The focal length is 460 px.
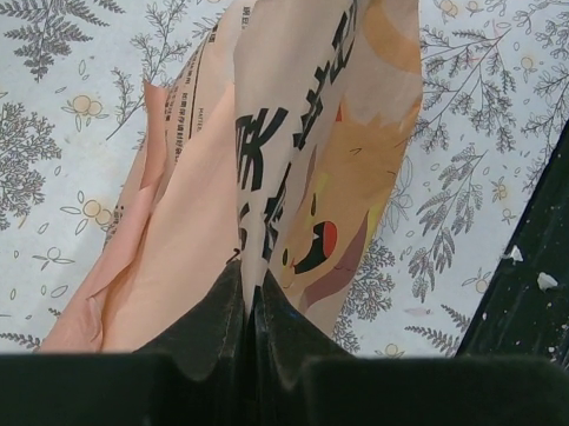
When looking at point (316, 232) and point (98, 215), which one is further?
point (98, 215)

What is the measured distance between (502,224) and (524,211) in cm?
2.3

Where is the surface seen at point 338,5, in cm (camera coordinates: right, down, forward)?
(1.5, -5.9, 13.2)

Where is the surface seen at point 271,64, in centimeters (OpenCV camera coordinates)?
(-0.3, -3.8, 12.0)

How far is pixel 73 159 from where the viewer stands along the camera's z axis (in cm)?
25.2

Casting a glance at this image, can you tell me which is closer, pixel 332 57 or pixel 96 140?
pixel 332 57

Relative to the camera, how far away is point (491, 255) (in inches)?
12.00

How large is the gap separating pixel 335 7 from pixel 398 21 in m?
0.066

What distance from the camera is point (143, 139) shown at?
0.253 metres

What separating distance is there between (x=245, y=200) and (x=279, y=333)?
3.7 centimetres

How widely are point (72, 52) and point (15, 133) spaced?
57mm

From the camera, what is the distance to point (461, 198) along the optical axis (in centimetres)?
30.5

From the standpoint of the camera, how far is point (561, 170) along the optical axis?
32.9cm

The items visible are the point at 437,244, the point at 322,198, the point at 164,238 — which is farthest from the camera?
the point at 437,244

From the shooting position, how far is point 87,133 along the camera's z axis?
25.6 cm

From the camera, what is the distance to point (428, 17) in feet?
1.044

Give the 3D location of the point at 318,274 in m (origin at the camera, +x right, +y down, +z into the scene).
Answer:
(0.015, 0.027, 0.205)

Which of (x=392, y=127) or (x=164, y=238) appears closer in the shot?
(x=164, y=238)

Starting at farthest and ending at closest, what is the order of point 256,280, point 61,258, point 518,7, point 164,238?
point 518,7
point 61,258
point 164,238
point 256,280

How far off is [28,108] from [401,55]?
200 millimetres

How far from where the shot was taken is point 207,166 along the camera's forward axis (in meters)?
0.172

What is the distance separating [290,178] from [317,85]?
0.026 metres

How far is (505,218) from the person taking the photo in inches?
12.23
